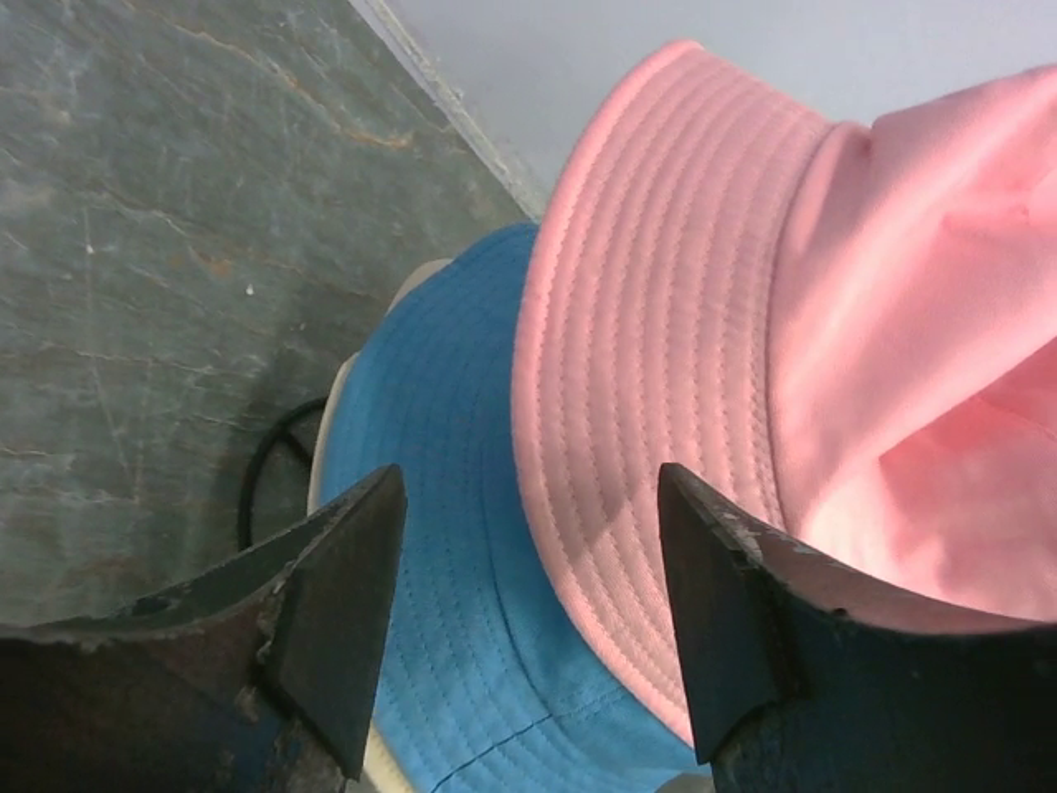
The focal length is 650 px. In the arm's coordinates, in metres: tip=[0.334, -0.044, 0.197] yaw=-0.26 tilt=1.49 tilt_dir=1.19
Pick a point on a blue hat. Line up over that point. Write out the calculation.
Blue hat: at (497, 701)
Where the gripper would land: (116, 594)
Gap right in the picture ≈ 0.059 m
Gap up in the picture ≈ -0.039 m
Picture right, in the arm's axes = (cos(yaw), sin(yaw)) = (cos(-0.26), sin(-0.26)) = (0.966, -0.257)
Picture up, in the arm's axes = (-sin(yaw), cos(yaw)) = (0.257, 0.966)
Move = gap right · picture right + gap up · picture up = 0.059 · (0.966, -0.257) + (-0.039) · (0.257, 0.966) = (0.047, -0.053) m
New position = tip + move = (0.334, -0.044) + (0.047, -0.053) = (0.381, -0.097) m
Distance to move = √(0.047² + (-0.053)²) = 0.071 m
Lined up already (within 0.02 m)? 0.071 ≥ 0.02, so no
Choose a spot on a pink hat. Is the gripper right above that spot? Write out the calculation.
Pink hat: at (798, 306)
Where the gripper would land: (116, 594)
Gap right in the picture ≈ 0.030 m
Gap up in the picture ≈ 0.042 m
Picture right, in the arm's axes = (cos(yaw), sin(yaw)) = (cos(-0.26), sin(-0.26)) = (0.966, -0.257)
Picture up, in the arm's axes = (-sin(yaw), cos(yaw)) = (0.257, 0.966)
Move = gap right · picture right + gap up · picture up = 0.030 · (0.966, -0.257) + 0.042 · (0.257, 0.966) = (0.040, 0.033) m
New position = tip + move = (0.334, -0.044) + (0.040, 0.033) = (0.374, -0.011) m
Distance to move = √(0.040² + 0.033²) = 0.052 m
Lined up (within 0.02 m)? 0.052 ≥ 0.02, so no
